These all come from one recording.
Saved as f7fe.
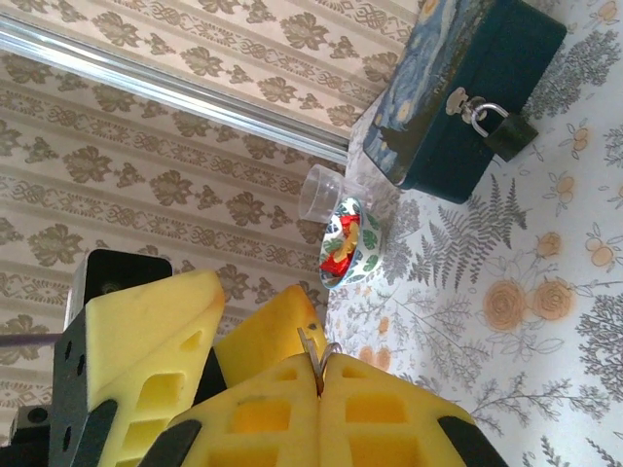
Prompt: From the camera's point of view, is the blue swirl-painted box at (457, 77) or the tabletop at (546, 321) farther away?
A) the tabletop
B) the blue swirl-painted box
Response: B) the blue swirl-painted box

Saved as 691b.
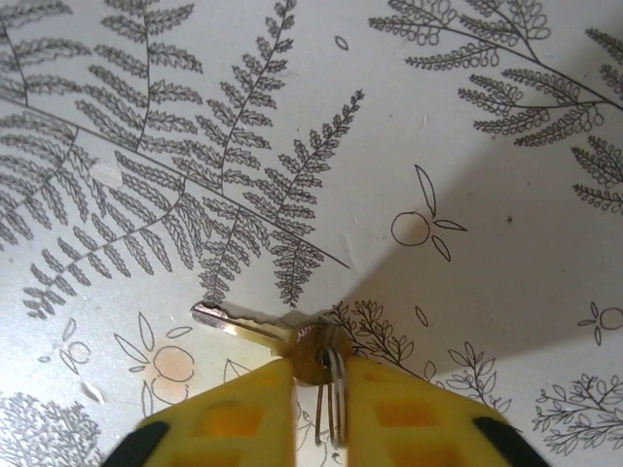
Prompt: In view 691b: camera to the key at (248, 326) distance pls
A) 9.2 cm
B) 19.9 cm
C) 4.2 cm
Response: A) 9.2 cm

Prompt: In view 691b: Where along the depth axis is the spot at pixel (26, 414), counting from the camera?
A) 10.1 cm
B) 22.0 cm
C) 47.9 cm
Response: A) 10.1 cm

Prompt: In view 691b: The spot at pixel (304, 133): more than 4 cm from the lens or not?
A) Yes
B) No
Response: A) Yes

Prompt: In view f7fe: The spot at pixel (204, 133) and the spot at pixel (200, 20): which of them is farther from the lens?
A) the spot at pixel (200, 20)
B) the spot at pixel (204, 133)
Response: B) the spot at pixel (204, 133)

